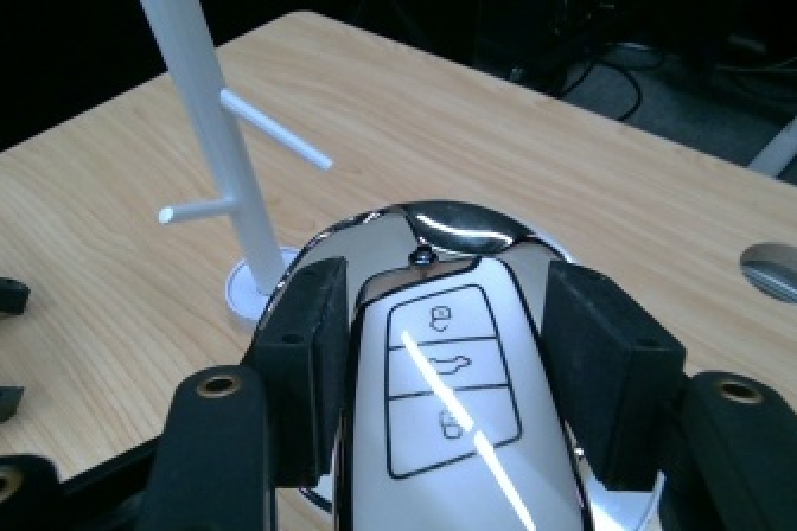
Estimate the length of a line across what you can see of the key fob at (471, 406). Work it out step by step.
Physical span ~ 3.7 cm
Edges: (348, 408), (554, 405)
Apparent span = sqrt((554 - 348)**2 + (408 - 405)**2) = 206 px
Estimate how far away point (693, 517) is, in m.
0.067
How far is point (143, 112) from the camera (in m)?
0.470
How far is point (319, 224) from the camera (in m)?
0.361
